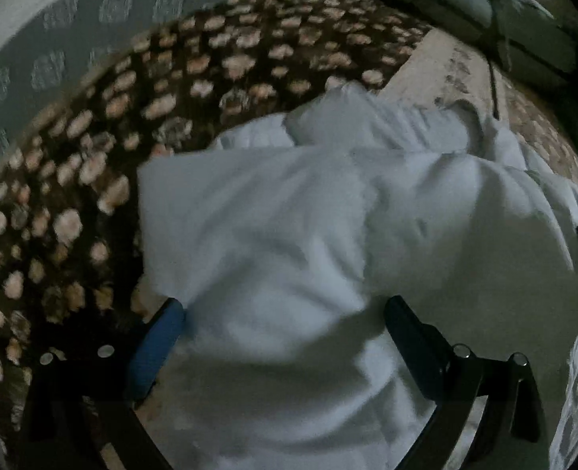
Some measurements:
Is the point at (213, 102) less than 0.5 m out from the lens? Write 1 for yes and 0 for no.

1

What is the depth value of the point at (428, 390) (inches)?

2.5 in.

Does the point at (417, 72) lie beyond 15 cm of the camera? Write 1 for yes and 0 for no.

1

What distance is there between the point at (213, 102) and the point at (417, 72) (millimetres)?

314 mm.

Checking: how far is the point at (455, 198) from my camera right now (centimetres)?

11.7 cm.

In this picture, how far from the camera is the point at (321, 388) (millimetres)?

96 mm.

